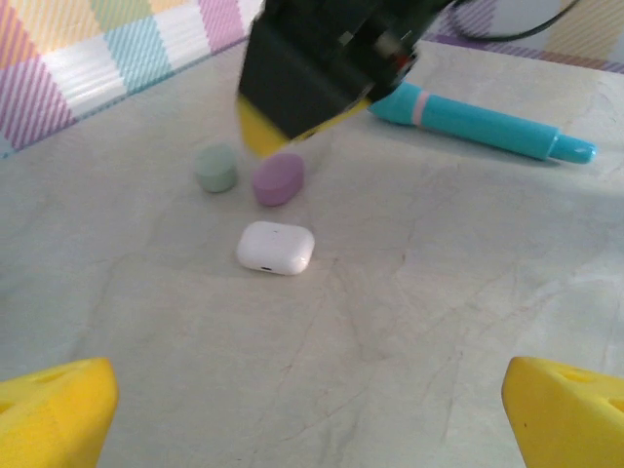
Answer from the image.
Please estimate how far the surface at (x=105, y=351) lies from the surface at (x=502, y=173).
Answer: about 37.8 centimetres
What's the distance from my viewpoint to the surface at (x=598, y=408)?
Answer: about 6.7 centimetres
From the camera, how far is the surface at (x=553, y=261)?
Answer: about 29.4 centimetres
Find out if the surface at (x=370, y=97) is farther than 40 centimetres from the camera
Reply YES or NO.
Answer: NO
